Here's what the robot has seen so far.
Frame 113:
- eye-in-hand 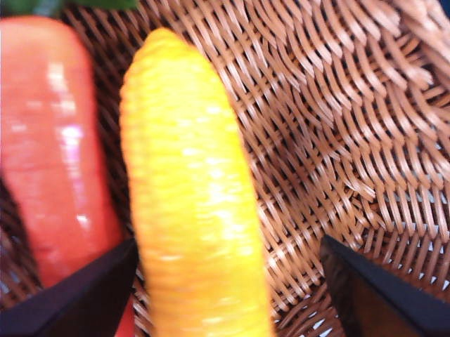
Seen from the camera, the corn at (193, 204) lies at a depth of 10.2 centimeters.
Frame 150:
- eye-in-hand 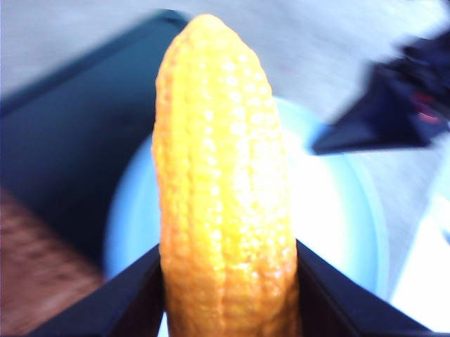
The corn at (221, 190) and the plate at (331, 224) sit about 24.5 centimeters from each other.
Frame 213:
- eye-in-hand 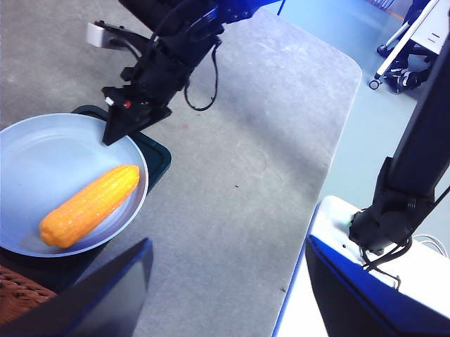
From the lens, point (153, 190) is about 46.0 centimeters away.
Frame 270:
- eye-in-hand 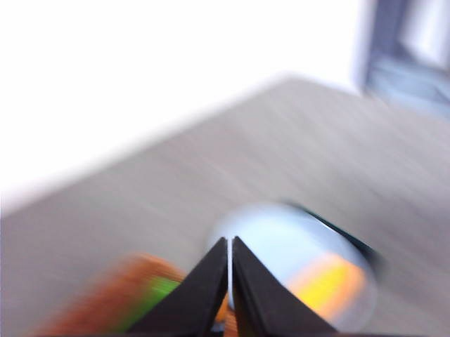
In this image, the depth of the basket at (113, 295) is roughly 40.7 centimeters.
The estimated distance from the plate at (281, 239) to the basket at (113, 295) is 26.6 centimeters.
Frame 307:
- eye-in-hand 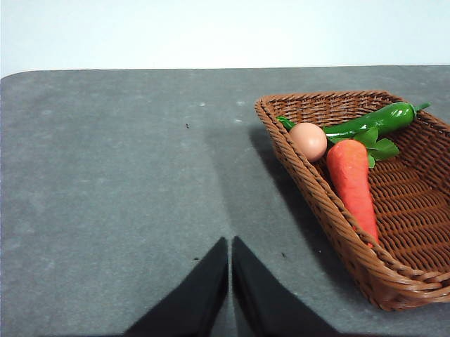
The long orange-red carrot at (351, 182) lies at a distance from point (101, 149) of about 29.9 centimeters.
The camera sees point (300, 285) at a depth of 24.9 centimeters.
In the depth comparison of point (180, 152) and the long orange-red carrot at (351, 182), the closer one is the long orange-red carrot at (351, 182).
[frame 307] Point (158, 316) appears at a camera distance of 7.2 centimeters.
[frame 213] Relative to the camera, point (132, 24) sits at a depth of 65.1 centimeters.
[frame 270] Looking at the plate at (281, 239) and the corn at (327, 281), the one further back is the plate.
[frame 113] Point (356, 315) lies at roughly 9.4 centimeters from the camera.
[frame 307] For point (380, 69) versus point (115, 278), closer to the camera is point (115, 278).
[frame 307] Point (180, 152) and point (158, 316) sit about 34.2 centimeters from each other.
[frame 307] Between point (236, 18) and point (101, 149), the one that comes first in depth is point (101, 149).
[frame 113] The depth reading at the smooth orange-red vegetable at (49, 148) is 10.6 centimeters.
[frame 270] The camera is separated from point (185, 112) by 84.3 centimeters.
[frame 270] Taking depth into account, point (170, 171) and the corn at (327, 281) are 38.9 centimeters apart.
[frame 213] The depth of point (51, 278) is 35.6 centimeters.
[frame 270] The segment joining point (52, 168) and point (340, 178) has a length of 57.9 centimeters.
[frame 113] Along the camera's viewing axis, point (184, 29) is 14.7 centimeters out.
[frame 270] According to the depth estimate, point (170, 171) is 68.1 centimeters from the camera.
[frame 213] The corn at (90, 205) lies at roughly 37.5 centimeters from the camera.
